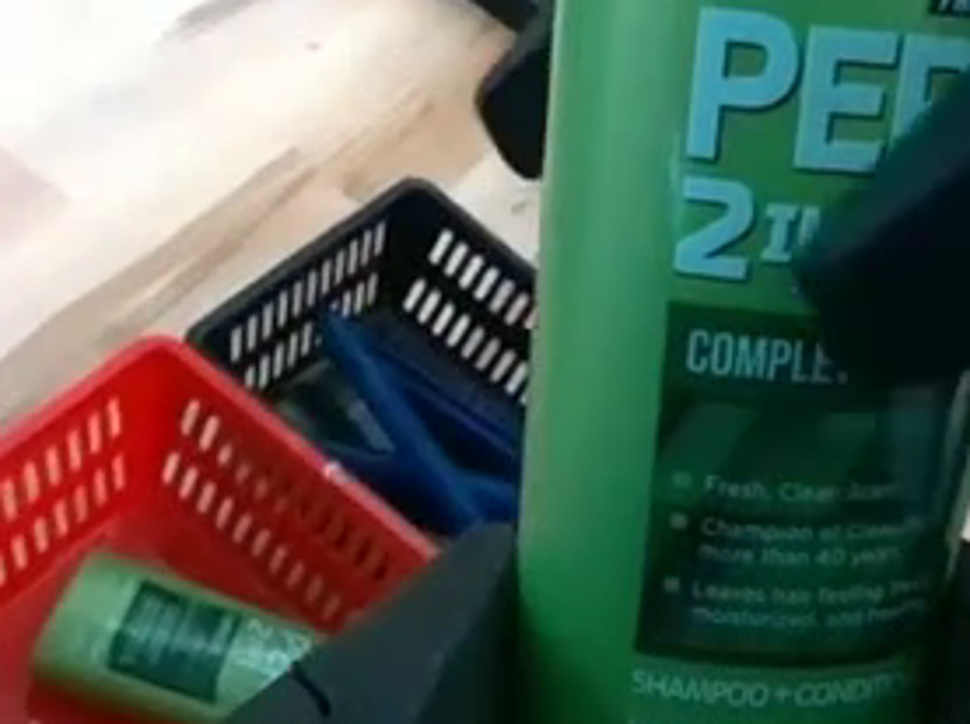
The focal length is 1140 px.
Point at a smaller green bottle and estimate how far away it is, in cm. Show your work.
Pixel: (180, 645)
Edge pixels: (148, 719), (199, 585)
Size in pixels = sqrt((199 - 148)^2 + (719 - 585)^2) = 143 px
Real size ≈ 3.6 cm
Distance from the camera = focal length * real size / size in pixels = 1140 * 3.6 / 143 = 28.7 cm
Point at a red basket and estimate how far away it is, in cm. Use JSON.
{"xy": [71, 529], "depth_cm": 32.0}
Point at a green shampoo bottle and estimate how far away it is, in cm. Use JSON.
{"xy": [684, 512], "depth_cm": 8.4}
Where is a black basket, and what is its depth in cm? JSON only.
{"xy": [351, 285], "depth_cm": 38.6}
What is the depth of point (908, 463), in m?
0.09
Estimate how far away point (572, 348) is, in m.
0.09
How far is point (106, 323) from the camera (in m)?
0.37
